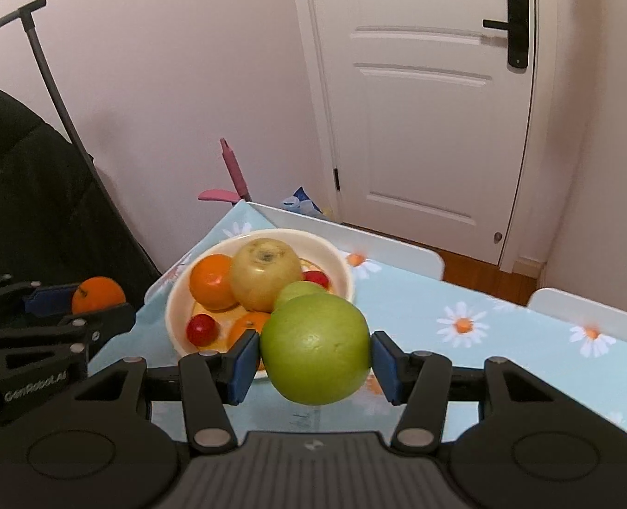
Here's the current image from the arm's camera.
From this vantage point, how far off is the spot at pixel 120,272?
The depth is 61.2cm.
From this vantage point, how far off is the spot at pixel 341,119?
The depth is 128.8cm.
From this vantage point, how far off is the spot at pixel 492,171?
The depth is 107.6cm.
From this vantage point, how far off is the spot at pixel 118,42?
The depth is 58.6cm.
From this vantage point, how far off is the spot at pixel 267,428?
The depth is 27.2cm.
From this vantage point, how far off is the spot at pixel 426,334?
The depth is 31.9cm.
